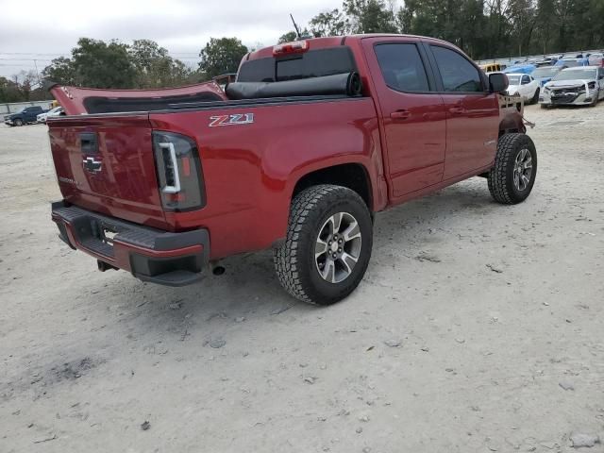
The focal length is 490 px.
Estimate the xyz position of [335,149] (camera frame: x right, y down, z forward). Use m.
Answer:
(0.23, -0.54, 3.39)

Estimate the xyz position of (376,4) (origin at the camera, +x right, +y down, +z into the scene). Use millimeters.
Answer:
(11022, -33067, 72188)

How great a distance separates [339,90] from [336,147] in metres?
0.58

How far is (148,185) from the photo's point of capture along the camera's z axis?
2.77 m

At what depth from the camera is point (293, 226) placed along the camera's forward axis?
10.6 ft

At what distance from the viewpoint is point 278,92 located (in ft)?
14.1

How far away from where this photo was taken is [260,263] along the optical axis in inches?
179

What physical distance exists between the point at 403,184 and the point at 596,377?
207cm

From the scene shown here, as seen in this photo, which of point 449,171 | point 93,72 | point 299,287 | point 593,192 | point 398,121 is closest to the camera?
point 299,287

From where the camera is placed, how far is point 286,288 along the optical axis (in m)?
3.39

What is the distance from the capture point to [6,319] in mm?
3818

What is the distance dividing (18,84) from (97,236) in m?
73.4

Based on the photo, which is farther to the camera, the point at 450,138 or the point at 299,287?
the point at 450,138

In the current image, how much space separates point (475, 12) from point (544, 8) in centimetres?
809

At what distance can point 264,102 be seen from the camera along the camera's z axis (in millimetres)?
3016

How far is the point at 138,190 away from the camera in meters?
2.85

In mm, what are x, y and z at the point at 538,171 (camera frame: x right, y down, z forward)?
(3694, -863, 7582)

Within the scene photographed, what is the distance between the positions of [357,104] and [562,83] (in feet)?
58.1

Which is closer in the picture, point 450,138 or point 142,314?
point 142,314

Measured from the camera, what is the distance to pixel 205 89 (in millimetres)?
5145

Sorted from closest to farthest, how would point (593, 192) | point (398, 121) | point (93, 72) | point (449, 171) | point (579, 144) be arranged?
point (398, 121)
point (449, 171)
point (593, 192)
point (579, 144)
point (93, 72)

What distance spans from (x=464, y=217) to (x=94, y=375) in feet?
13.6

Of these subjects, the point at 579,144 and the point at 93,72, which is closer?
the point at 579,144
